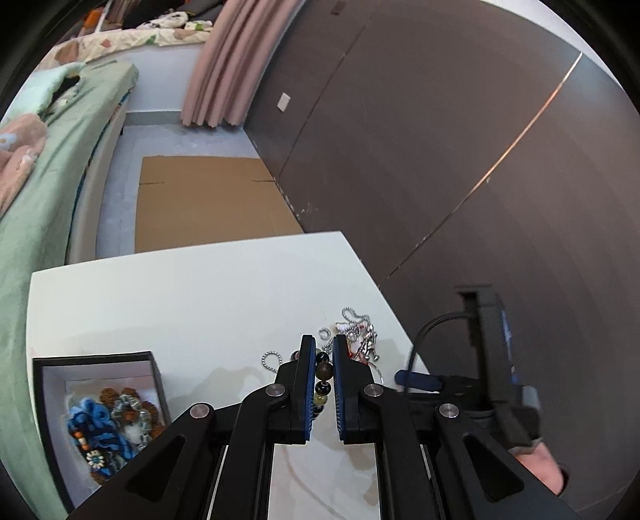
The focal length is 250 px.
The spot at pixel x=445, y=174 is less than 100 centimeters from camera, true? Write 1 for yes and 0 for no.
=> 1
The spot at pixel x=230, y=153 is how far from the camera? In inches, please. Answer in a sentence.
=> The range from the camera to the spot at pixel x=230, y=153 is 45.2 inches.
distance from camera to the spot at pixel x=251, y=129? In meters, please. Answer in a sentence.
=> Relative to the camera, the spot at pixel x=251, y=129 sits at a depth of 1.297 meters.
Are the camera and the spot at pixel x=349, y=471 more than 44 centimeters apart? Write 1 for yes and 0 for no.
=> 0
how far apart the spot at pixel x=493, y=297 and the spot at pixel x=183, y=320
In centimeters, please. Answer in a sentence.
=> Taking depth into account, the spot at pixel x=493, y=297 and the spot at pixel x=183, y=320 are 25.0 centimeters apart.
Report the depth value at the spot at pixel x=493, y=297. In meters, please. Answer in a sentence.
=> The camera sees the spot at pixel x=493, y=297 at a depth of 0.134 meters.
